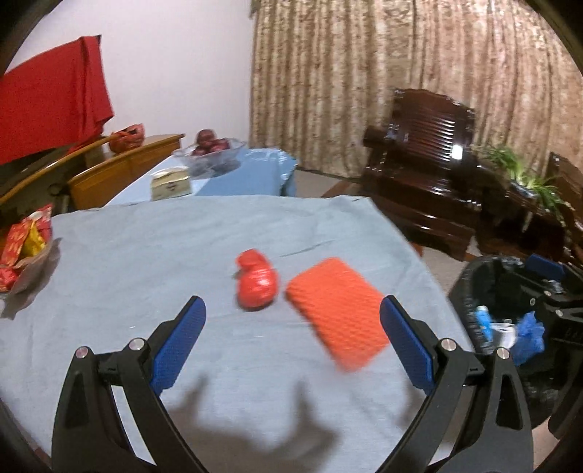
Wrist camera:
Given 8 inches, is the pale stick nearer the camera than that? I don't see any pale stick in this image.
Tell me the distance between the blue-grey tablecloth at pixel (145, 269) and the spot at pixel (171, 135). About 49.5 inches
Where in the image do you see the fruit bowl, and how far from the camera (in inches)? (211, 149), 26.5 inches
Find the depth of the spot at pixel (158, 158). About 44.7 inches
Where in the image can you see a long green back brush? This photo doesn't show any long green back brush.
